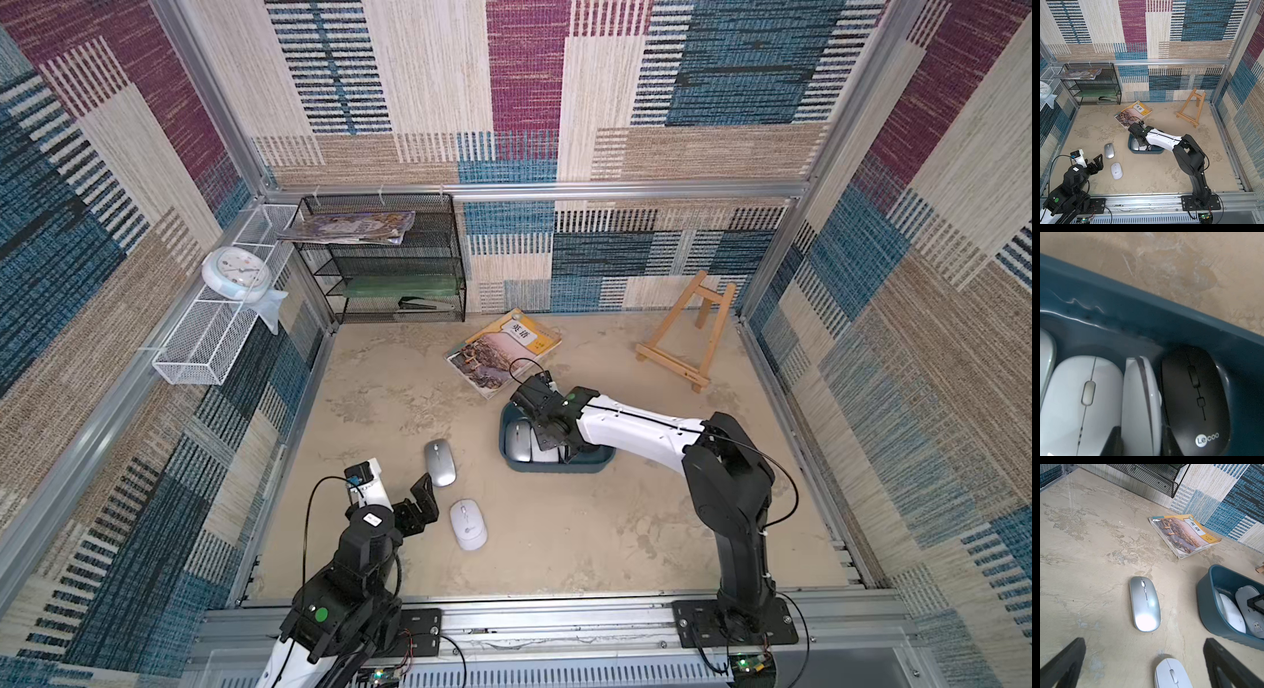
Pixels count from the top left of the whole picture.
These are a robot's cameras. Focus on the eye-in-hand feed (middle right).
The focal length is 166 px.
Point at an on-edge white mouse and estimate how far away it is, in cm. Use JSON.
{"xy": [1139, 402], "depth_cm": 8.5}
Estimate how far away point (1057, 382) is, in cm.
11.7
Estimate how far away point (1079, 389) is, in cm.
11.9
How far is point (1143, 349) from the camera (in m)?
0.155
